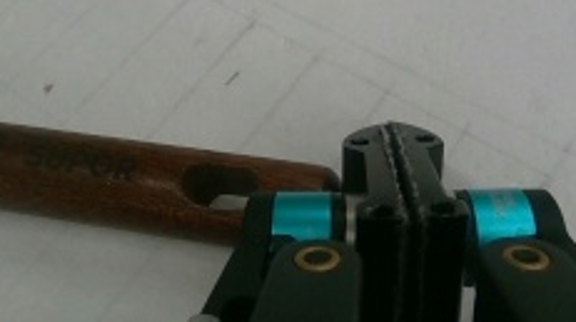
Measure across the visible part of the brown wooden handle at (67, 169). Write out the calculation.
Actual size ≈ 1.6 cm
Endpoints: (61, 216), (72, 134)
Apparent size = sqrt((72 - 61)^2 + (216 - 134)^2) = 83 px
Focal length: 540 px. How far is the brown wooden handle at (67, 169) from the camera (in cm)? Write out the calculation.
Distance = focal length * actual size / apparent size = 540 * 1.6 / 83 = 10.4 cm
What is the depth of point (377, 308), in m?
0.072
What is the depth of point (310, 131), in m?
0.121
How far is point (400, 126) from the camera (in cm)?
9.5
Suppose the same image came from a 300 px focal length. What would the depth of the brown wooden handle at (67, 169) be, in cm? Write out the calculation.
Distance = focal length * actual size / apparent size = 300 * 1.6 / 83 = 5.8 cm
